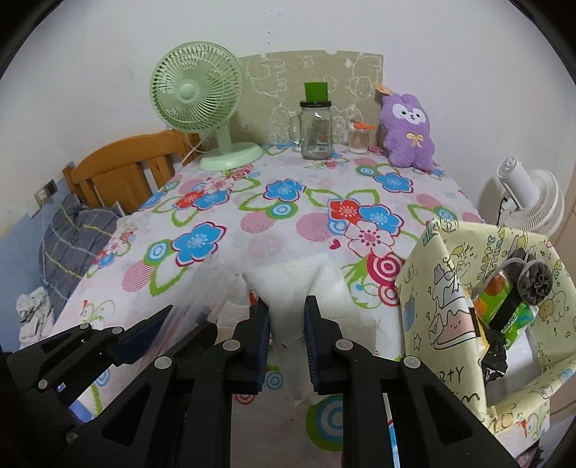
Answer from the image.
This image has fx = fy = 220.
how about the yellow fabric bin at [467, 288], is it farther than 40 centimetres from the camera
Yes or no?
no
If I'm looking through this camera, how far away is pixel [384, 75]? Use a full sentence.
The distance between the camera and pixel [384, 75] comes out to 42.3 centimetres.
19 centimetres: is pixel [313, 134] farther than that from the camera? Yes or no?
yes
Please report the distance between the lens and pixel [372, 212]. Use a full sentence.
The range from the camera to pixel [372, 212] is 32.8 centimetres.
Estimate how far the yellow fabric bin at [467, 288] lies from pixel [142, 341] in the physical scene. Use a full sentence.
The direct distance between pixel [142, 341] and the yellow fabric bin at [467, 288] works out to 29.0 centimetres.
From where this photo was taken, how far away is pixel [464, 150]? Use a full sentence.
The range from the camera to pixel [464, 150] is 49.4 centimetres.
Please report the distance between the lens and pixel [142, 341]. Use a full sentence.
From the viewpoint of this photo, pixel [142, 341] is 10.3 centimetres away.
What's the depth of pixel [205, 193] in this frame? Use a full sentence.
From the viewpoint of this photo, pixel [205, 193] is 42.4 centimetres away.
